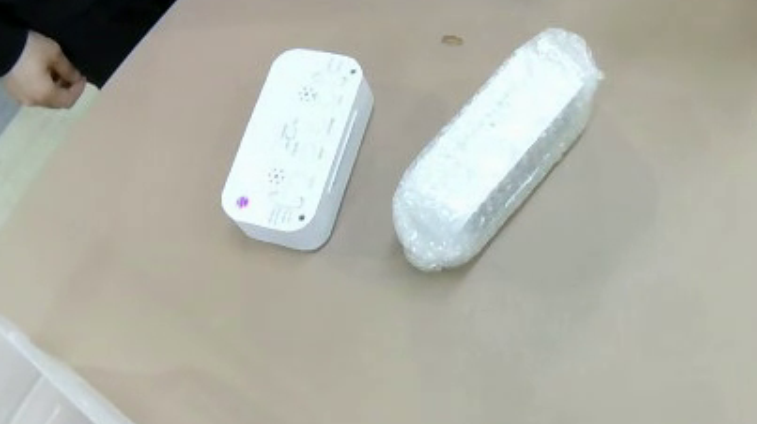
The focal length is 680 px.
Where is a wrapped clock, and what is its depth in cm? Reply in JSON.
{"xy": [500, 149], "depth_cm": 40.4}
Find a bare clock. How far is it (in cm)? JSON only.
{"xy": [299, 149], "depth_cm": 44.5}
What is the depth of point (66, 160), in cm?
51.2
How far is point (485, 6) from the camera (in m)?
0.516
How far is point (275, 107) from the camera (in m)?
0.454
